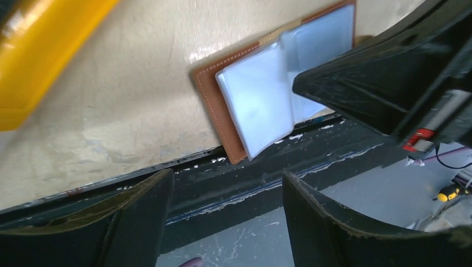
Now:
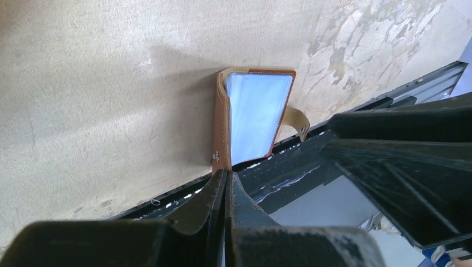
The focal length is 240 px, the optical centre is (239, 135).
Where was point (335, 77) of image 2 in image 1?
hidden
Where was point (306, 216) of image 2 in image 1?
[359, 200]
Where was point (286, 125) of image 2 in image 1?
hidden
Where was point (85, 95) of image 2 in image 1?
[216, 18]
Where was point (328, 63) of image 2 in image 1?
hidden
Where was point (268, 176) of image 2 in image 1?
[336, 143]
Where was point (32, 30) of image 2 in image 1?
out of view
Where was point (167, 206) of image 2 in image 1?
hidden
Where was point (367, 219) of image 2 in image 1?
[413, 222]
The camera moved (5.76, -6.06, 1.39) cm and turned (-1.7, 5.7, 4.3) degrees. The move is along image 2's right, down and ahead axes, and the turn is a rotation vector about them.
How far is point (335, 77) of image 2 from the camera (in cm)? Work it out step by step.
In image 1: hidden, so can't triangulate
Estimated depth ≈ 28.3 cm
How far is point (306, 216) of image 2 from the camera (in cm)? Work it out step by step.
In image 1: (359, 200)
Lens distortion: small
Corrected for the turn = (359, 200) rotated by (1.7, -5.7, -4.3) degrees = (334, 182)
Shift in y = 182 - 216 = -34 px
Pixels from centre = 182 - 135 = 47 px
Depth = (focal length * move down - pixels from centre * move ahead) / shift = (240 * (-6.06) - 47 * 1.39) / (-34) = (-1454.4 - 65.33) / (-34) = -1519.73 / (-34) = 44.7 cm
